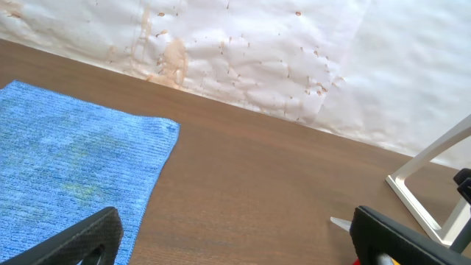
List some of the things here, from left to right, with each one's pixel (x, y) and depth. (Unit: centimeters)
1. blue cloth: [64, 160], 30.9 cm
2. white metal stand: [447, 234], 38.4 cm

